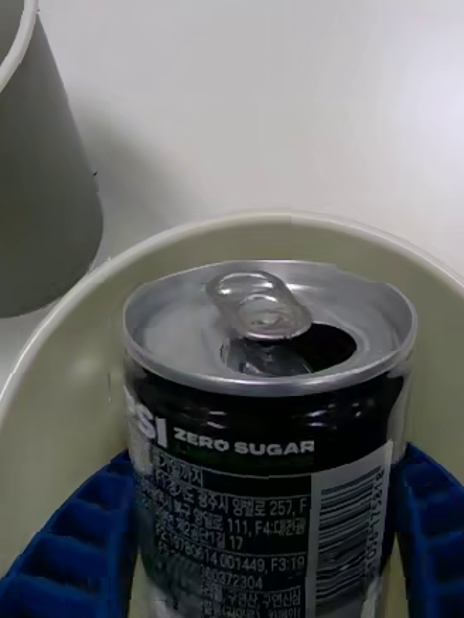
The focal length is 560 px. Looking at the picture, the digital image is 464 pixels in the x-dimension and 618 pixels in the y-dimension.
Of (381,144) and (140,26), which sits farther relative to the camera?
(140,26)

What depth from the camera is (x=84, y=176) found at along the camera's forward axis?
404 mm

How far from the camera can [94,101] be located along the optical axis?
518mm

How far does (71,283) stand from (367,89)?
1.040 feet

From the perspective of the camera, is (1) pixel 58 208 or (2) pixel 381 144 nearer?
(1) pixel 58 208

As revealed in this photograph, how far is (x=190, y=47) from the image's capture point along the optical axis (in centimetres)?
52.9

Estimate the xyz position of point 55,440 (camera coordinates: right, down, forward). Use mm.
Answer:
(-73, 54, 237)

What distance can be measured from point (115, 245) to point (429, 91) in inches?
12.54

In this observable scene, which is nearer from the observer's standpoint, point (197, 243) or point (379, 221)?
point (197, 243)

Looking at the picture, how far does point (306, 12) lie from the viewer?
53.5cm

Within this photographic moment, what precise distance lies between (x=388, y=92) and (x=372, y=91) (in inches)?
0.57

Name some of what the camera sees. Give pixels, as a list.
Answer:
- dark can (270, 398)

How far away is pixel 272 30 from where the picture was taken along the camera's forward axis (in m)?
0.530

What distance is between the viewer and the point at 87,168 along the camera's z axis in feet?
1.366

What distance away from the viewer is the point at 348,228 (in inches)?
8.75

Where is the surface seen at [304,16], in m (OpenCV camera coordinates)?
(0.072, -0.290, 0.533)

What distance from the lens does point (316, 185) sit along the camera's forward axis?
0.475m

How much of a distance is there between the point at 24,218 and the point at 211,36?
11.84 inches
